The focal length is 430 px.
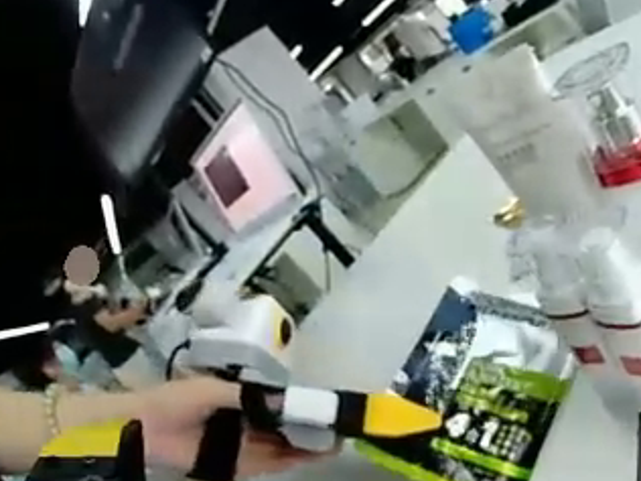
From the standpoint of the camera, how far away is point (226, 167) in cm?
96.5

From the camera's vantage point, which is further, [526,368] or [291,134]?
[291,134]

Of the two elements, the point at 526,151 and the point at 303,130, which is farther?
the point at 303,130

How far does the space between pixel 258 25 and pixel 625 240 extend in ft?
16.565

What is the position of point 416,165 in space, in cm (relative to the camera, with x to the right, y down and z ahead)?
(89.7, -71.0, 393.5)

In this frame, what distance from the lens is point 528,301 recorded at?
325 mm

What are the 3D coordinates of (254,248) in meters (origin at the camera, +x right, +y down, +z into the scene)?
(-0.132, 0.016, 0.853)

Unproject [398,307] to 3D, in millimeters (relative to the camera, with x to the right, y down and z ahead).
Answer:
(93, 81, 509)

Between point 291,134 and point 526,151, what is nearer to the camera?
point 526,151

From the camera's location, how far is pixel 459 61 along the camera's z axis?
275.0 centimetres

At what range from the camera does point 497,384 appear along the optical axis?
24.6 cm

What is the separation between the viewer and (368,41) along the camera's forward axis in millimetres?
4900

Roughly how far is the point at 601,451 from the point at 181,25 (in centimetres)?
76.6

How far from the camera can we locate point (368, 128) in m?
3.881

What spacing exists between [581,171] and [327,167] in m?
4.037

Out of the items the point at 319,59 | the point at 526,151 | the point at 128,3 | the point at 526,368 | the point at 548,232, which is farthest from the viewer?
the point at 319,59

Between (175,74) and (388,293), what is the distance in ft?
1.750

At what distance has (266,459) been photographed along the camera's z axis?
282 millimetres

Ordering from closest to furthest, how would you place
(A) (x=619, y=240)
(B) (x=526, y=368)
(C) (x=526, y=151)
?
1. (A) (x=619, y=240)
2. (C) (x=526, y=151)
3. (B) (x=526, y=368)

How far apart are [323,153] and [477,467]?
402.4 centimetres

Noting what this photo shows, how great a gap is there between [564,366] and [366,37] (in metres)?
5.334

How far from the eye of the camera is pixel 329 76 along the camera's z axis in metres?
5.150

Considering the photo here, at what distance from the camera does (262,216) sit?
0.952 metres
